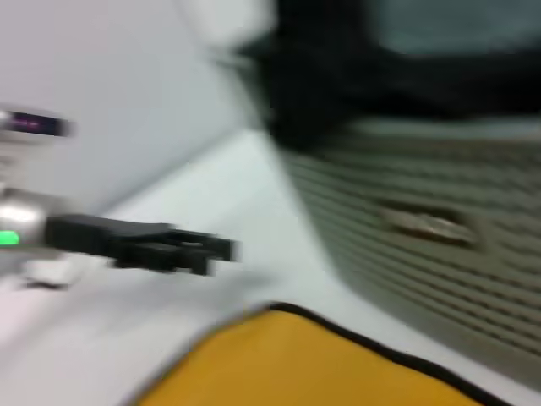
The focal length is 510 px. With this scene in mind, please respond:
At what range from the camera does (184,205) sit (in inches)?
26.87

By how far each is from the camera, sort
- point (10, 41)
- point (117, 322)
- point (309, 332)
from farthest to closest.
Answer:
point (10, 41) > point (117, 322) > point (309, 332)

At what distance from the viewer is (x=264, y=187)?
661 millimetres

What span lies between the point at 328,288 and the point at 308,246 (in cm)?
7.6

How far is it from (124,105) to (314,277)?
50.8 cm

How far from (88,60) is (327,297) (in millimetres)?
568

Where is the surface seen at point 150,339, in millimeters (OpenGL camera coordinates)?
(-119, -128, -486)

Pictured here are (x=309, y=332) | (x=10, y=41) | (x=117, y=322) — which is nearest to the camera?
(x=309, y=332)

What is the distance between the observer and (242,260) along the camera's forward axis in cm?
52.7

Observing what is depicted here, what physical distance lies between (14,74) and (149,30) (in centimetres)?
21.4

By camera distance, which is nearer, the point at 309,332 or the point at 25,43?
the point at 309,332

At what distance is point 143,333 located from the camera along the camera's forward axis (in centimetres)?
50.0

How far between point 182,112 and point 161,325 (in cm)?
46.8

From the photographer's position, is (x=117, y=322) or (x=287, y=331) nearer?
(x=287, y=331)

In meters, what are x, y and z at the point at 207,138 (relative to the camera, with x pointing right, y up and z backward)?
(-0.120, 0.115, -0.892)

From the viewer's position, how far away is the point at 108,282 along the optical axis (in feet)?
2.019

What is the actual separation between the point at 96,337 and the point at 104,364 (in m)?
0.050

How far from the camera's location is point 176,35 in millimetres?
846

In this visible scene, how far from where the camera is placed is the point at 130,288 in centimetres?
58.6

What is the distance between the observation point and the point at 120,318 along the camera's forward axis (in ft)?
1.763

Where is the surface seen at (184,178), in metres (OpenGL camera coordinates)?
(-0.138, 0.038, -0.770)

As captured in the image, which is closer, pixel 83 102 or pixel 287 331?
pixel 287 331

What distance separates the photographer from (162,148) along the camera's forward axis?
2.832ft
